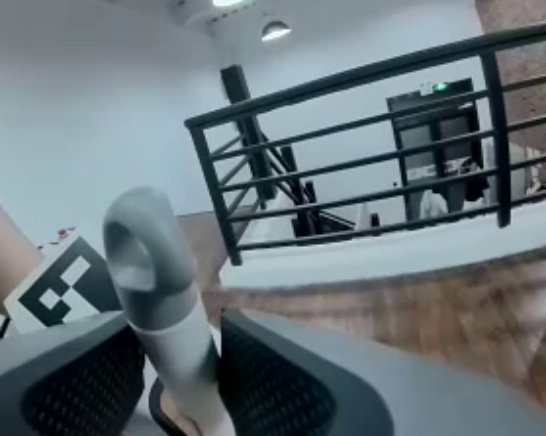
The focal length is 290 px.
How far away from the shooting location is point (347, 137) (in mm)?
6229

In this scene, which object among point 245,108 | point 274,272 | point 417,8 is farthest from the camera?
point 417,8

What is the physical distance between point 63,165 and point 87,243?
7.862 feet

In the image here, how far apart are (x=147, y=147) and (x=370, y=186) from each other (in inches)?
196.93

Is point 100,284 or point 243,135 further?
point 243,135

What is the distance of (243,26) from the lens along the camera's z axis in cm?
544.9

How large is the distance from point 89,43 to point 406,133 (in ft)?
20.556

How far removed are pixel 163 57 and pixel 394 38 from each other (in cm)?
456.5

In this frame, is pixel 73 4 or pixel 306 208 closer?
pixel 306 208

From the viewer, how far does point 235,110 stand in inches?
54.29

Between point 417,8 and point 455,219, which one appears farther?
point 417,8

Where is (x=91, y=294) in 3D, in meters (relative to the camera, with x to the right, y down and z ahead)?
(-0.100, 0.048, 0.148)

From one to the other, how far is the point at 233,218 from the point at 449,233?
1118 millimetres

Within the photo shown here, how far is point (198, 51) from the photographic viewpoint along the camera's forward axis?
4.729 metres

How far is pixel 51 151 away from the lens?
1.827m

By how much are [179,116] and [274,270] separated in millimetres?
3081

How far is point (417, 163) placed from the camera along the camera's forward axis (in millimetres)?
6728

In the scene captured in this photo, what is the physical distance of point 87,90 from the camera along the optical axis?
218.3 cm

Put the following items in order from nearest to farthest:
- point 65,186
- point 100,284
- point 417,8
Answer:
point 100,284 → point 65,186 → point 417,8

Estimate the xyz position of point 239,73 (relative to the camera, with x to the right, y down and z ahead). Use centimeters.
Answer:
(-23.2, -119.4, 227.1)

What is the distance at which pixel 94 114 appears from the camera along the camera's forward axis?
2.286 metres

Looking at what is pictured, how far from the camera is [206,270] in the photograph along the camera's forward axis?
197.5cm

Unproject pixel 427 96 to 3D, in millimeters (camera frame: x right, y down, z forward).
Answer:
(3373, -2381, 5935)
